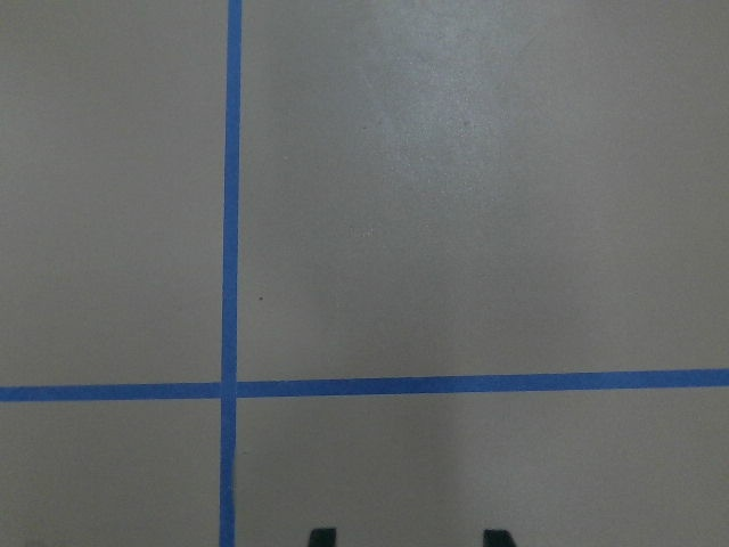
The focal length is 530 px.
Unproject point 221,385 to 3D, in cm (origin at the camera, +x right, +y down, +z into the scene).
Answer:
(-9.1, 7.3, 33.5)

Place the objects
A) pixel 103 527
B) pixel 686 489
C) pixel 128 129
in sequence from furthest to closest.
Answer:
pixel 128 129
pixel 103 527
pixel 686 489

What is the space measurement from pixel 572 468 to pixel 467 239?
149 mm

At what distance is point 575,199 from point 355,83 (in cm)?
16.1

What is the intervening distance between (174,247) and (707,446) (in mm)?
348

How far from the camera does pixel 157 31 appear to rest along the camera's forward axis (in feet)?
1.218

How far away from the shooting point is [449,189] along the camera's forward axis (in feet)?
1.103

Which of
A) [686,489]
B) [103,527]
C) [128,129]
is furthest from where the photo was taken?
[128,129]

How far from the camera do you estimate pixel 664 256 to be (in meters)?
0.318

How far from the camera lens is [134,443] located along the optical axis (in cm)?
33.6

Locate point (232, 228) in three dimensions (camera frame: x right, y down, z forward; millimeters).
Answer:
(-87, -29, 347)

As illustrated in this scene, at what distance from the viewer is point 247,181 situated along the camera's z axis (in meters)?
0.350

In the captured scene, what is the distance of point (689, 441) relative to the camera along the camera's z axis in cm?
30.4

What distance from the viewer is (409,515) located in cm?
31.4

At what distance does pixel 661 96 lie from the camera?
0.330 m

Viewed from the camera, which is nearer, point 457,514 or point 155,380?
point 457,514

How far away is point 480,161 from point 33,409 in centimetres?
33.4

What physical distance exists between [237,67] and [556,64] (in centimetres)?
21.3

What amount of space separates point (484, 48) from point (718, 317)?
8.67 inches

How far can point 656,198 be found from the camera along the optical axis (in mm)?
322

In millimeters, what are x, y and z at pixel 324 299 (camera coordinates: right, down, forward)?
(-26, 18, 335)

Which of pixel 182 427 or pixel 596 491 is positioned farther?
pixel 182 427
